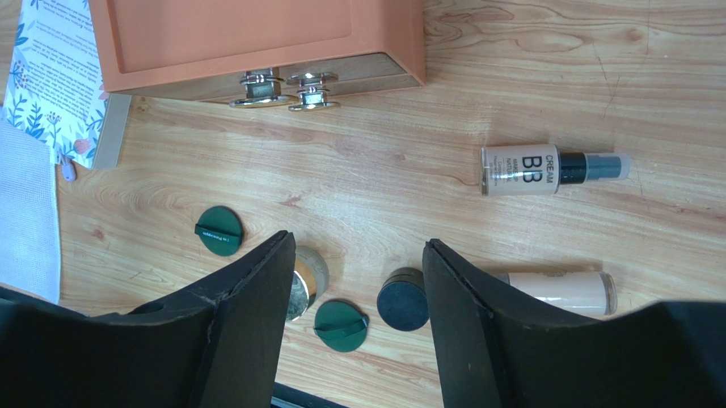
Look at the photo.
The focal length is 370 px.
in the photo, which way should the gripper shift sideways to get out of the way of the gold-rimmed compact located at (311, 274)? right
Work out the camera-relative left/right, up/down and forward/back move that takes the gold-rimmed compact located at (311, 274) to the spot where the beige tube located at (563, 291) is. 19.2 centimeters to the right, 0.3 centimeters down, 5.3 centimeters back
